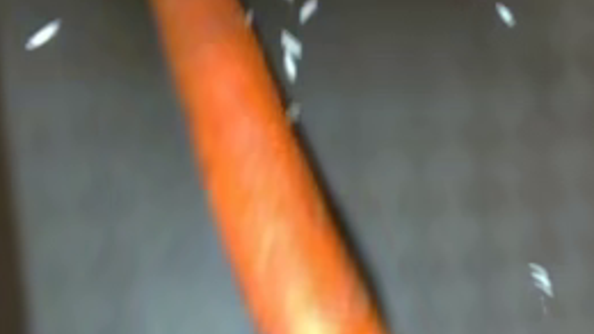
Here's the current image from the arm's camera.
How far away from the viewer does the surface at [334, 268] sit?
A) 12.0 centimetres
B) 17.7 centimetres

B) 17.7 centimetres

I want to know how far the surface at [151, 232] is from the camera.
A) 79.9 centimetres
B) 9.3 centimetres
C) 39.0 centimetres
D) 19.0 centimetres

D) 19.0 centimetres

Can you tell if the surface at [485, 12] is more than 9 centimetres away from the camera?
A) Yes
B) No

A) Yes

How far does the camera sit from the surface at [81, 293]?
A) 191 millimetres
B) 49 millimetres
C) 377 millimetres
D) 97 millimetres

A) 191 millimetres

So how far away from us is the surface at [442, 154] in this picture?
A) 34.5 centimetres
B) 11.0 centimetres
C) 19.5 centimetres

C) 19.5 centimetres

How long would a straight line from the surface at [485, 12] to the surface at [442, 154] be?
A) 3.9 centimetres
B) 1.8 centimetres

A) 3.9 centimetres

